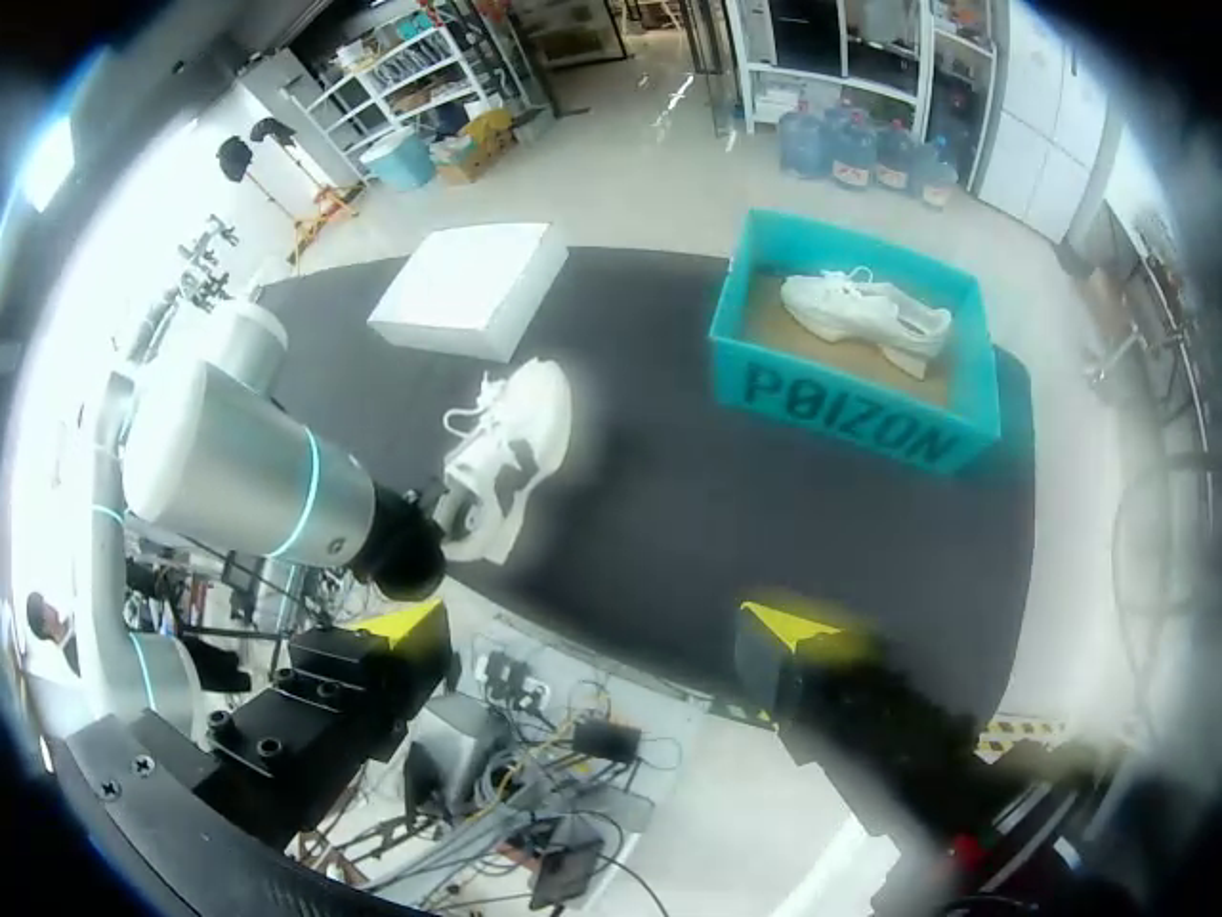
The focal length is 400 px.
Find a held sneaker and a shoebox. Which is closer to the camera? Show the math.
Held sneaker: pixel (501, 459), depth: about 46.5 cm
Shoebox: pixel (841, 392), depth: about 41.8 cm
Comparison: 41.8 < 46.5
Answer: shoebox
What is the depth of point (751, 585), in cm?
49.0
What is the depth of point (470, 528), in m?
0.47
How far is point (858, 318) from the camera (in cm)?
48.5
